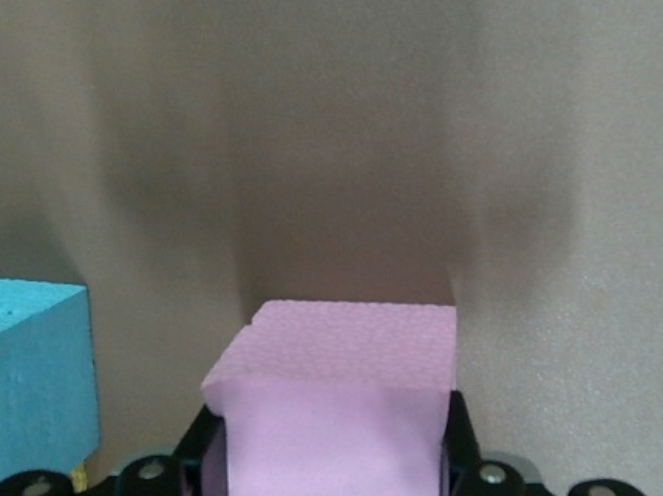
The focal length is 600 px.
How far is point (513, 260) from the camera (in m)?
0.178
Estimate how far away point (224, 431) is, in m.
0.139
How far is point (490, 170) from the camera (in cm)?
17.4
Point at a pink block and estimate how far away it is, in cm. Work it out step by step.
Location: (331, 391)
Edge pixels: (227, 439), (441, 439)
Span in pixels = 441 - 227 = 214 px
Actual span ≈ 4.8 cm
Distance = focal length × actual span / span in pixels = 600 × 4.8 / 214 = 13.5 cm
